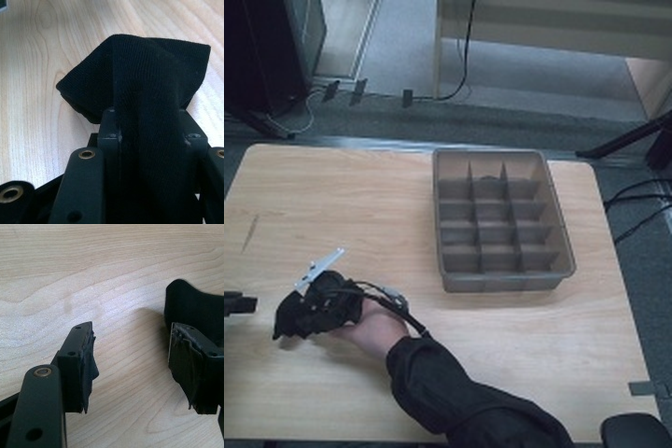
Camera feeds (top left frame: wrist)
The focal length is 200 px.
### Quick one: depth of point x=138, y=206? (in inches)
Approximately 3.0 in.

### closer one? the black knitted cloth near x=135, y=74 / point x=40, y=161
The black knitted cloth near x=135, y=74 is nearer.

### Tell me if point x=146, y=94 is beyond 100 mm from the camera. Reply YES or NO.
NO.

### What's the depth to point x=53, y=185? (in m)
Maybe 0.069 m.

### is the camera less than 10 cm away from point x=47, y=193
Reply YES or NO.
YES.

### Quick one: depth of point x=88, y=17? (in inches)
Roughly 7.1 in from the viewpoint.

